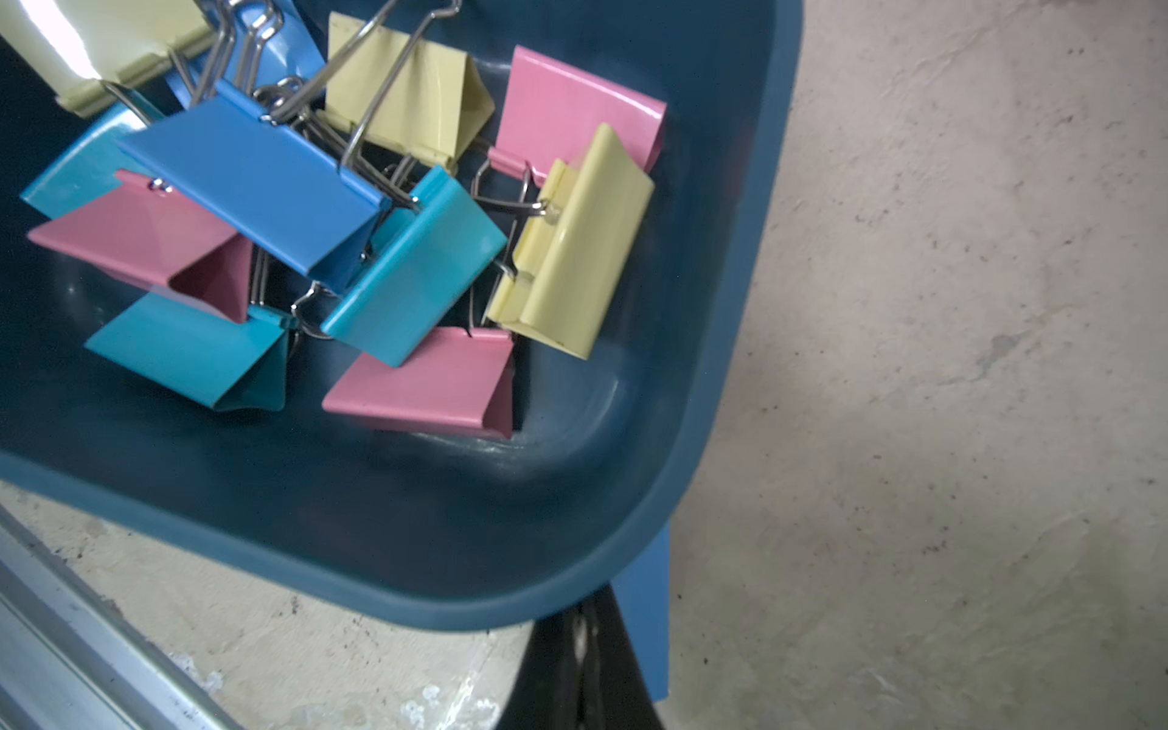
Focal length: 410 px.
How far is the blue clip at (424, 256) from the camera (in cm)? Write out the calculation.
Real span ≈ 5.1 cm
Opposite edges: (348, 343), (473, 201)
Span in pixels = sqrt((473 - 348)^2 + (343 - 201)^2) = 189 px
Depth = focal length * real span / span in pixels = 410 * 5.1 / 189 = 11.1 cm
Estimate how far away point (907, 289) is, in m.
0.136
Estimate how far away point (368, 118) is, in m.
0.123
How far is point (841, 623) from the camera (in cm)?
12.7
